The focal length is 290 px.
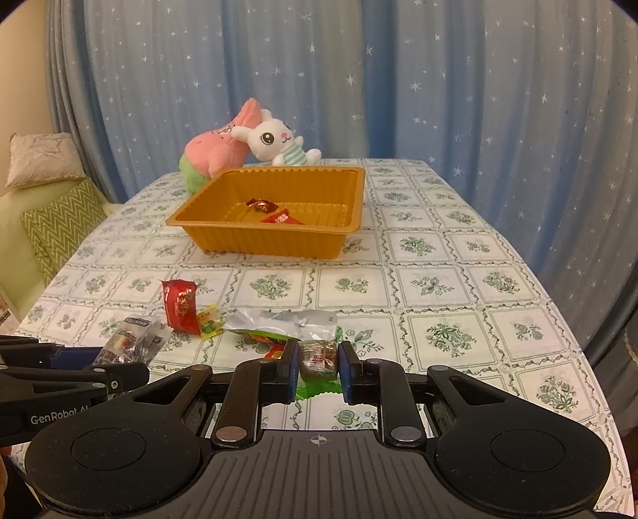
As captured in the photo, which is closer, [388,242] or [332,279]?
[332,279]

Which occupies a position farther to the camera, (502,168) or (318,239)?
(502,168)

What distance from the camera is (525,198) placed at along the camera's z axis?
723 mm

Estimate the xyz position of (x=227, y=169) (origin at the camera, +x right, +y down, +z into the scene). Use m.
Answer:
(-0.174, -0.203, 0.527)

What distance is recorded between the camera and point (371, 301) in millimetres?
330

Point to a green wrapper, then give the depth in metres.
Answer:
[317, 357], 0.123 metres

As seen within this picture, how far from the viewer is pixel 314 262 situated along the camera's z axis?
398 mm

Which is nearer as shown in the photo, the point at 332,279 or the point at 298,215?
the point at 332,279

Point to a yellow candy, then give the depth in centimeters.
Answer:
(209, 321), 30.3 centimeters

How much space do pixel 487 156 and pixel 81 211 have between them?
5.110 feet

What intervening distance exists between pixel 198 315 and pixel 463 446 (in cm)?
31.0

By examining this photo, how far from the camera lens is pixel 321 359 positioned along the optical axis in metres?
0.123

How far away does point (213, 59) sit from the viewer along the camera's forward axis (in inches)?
29.81

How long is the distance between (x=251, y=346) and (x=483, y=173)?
2.727ft

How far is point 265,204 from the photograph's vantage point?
50.3cm

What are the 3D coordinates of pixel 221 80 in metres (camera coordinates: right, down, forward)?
(-0.328, -0.660, 0.813)

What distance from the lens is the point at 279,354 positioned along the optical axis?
0.256m

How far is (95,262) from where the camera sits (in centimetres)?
43.0

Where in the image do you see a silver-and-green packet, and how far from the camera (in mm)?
(278, 321), 283 mm

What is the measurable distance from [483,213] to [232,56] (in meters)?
0.981
